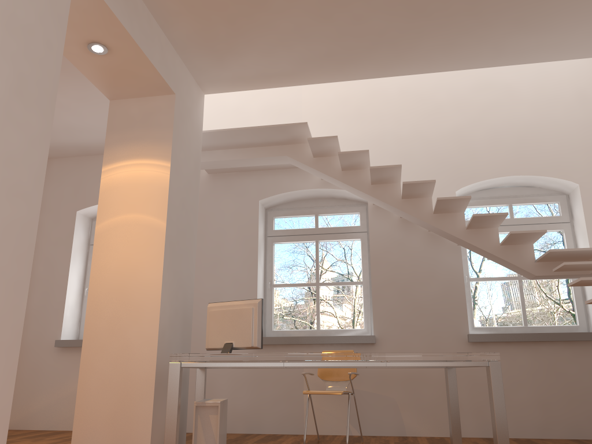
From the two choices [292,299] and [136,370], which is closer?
[136,370]

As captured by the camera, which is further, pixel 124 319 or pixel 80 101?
pixel 80 101

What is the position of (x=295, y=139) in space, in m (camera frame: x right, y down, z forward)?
(0.00, -0.88, 5.48)

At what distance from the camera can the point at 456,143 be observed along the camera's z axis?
5.98 meters

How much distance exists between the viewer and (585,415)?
196 inches

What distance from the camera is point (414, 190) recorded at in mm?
4964

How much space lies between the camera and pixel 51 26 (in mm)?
2827

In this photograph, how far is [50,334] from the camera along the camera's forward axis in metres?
6.18

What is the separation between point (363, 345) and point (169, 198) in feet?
8.72

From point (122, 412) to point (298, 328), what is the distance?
165 inches

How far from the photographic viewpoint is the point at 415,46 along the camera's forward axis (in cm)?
454

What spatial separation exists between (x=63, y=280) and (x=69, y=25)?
12.0ft

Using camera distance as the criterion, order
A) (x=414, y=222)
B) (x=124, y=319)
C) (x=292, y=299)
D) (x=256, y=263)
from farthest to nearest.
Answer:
(x=292, y=299)
(x=256, y=263)
(x=414, y=222)
(x=124, y=319)

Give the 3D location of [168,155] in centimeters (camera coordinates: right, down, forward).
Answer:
(-109, -57, 438)

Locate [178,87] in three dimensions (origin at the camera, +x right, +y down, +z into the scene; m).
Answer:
(-1.06, -1.21, 4.63)

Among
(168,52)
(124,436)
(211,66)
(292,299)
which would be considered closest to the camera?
(124,436)

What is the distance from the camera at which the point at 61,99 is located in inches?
213

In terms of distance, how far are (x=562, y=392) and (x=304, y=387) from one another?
259cm

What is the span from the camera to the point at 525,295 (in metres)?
7.37

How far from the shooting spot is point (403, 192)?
503 cm

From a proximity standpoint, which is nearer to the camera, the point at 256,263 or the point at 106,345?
the point at 106,345

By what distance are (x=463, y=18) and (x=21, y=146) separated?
3429 millimetres

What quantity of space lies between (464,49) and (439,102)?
1597mm
